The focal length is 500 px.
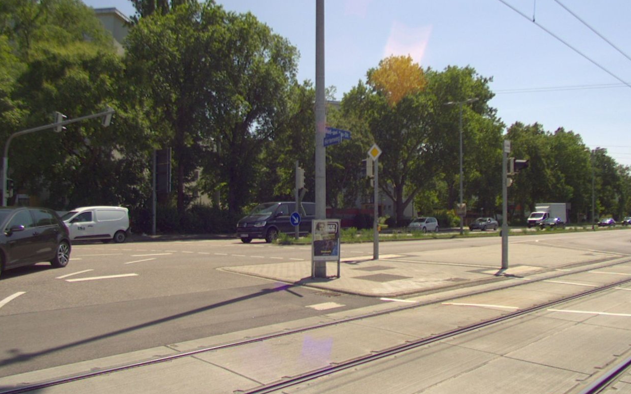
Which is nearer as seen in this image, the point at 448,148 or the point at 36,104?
the point at 36,104

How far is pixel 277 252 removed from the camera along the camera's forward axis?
17985 mm

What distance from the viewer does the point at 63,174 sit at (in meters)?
29.4

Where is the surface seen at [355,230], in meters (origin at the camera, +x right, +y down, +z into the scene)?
(4.31, 3.56, 54.93)

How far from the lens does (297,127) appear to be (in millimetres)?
42467

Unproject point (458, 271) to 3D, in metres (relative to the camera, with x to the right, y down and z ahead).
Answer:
(3.68, 1.86, 13.14)

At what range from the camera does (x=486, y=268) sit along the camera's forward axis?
552 inches

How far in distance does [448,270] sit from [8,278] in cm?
1011

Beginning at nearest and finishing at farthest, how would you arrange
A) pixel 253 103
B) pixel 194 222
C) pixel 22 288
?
pixel 22 288, pixel 194 222, pixel 253 103

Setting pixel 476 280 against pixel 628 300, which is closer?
pixel 628 300

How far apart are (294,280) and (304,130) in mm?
28400

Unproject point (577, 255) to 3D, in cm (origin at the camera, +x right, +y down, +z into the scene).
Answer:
(974, 212, 1916)

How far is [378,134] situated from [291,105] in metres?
24.0

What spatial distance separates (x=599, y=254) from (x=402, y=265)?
10.1 m

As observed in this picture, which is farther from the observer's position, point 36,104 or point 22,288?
point 36,104

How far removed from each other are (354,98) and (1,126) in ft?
122

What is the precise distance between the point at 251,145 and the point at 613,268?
28.6 m

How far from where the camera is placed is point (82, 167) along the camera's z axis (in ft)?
114

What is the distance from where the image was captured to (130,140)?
28.7 meters

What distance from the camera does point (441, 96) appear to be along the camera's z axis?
56.7 meters

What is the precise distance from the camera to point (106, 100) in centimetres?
2763

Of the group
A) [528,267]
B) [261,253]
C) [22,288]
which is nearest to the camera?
[22,288]

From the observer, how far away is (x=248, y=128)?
39.0 m
